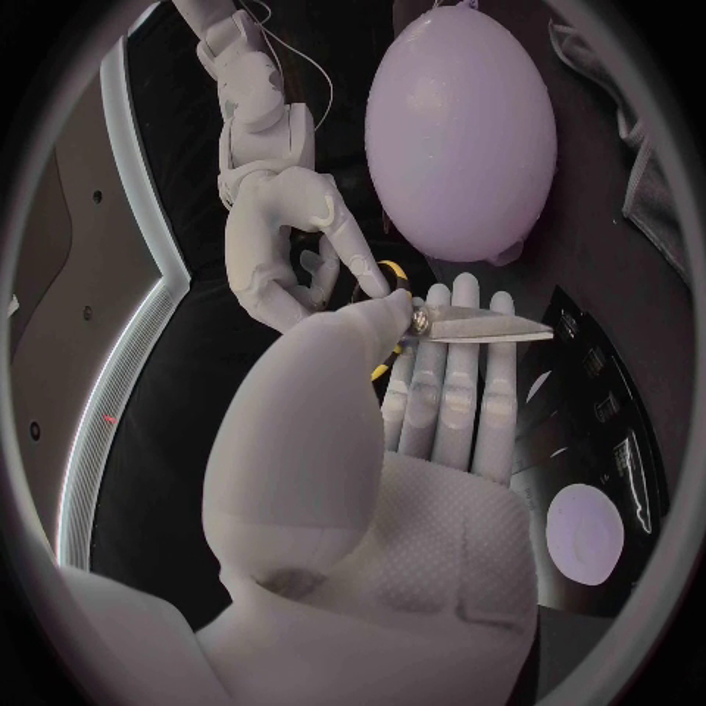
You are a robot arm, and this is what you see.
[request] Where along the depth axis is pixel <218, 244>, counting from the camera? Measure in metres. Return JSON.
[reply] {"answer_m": 1.222}
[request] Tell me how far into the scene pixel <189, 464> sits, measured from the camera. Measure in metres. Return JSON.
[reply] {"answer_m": 0.542}
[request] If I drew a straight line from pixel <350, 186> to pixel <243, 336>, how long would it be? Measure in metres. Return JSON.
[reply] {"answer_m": 0.937}
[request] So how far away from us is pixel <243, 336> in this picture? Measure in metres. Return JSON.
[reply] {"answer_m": 0.883}
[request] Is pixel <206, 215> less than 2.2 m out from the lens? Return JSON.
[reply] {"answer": true}
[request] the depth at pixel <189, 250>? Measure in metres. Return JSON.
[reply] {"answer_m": 1.194}
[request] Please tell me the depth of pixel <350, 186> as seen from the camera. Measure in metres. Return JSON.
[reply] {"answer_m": 1.075}
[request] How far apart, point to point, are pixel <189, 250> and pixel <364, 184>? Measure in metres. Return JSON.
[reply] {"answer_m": 1.394}
